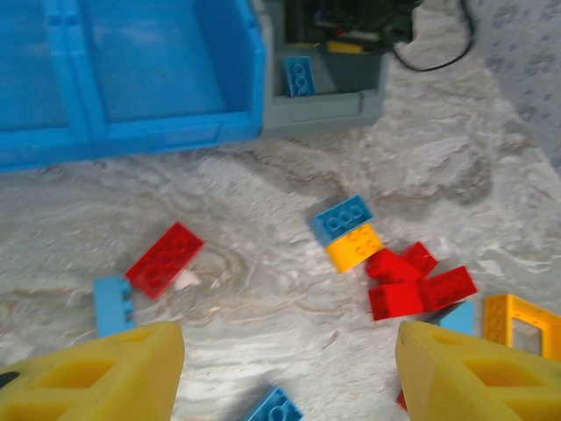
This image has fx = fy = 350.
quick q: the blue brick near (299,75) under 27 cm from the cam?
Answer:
no
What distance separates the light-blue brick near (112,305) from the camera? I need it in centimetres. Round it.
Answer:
26 cm
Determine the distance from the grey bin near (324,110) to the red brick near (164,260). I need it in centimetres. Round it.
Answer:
22 cm
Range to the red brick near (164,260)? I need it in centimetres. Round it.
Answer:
29 cm
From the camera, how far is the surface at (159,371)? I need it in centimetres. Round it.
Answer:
8 cm
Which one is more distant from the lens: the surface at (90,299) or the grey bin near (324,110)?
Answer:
the grey bin near (324,110)
